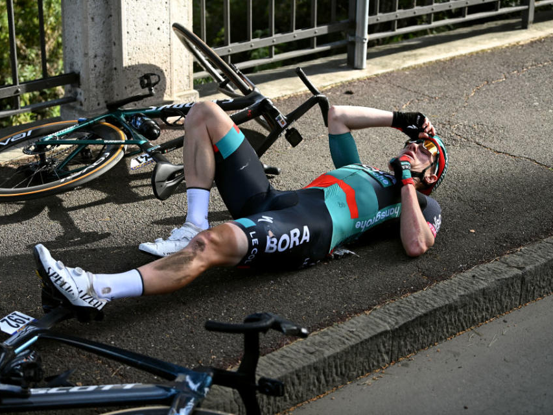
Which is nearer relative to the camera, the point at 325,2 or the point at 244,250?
the point at 244,250

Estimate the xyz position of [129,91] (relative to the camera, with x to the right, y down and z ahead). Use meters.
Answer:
(-1.13, -0.89, 5.73)

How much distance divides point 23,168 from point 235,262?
196 cm

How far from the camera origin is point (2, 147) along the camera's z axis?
4737mm

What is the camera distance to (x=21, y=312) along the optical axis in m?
3.39

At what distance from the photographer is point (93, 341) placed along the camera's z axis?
286 cm

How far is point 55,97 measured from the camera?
10236 mm

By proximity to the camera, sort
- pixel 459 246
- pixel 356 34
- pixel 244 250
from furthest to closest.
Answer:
pixel 356 34, pixel 459 246, pixel 244 250

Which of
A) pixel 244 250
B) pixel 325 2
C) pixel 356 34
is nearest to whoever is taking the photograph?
pixel 244 250

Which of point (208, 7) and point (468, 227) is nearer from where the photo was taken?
point (468, 227)

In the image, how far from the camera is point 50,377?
2658 mm

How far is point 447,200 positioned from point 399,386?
1.72 m

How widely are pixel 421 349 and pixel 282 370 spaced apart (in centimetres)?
81

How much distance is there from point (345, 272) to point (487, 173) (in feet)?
5.79

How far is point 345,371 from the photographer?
3.22m

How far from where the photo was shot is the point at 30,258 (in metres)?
3.89

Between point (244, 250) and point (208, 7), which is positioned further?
point (208, 7)

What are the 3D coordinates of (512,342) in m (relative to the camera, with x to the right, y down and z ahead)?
(1.12, 0.64, 3.56)

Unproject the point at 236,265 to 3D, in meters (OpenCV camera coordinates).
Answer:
(-0.19, 0.27, 3.49)

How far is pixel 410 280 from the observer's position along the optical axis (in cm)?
373

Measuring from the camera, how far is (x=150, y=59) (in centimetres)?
577

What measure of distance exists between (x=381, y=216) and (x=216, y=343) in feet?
3.99

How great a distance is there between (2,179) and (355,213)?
7.95ft
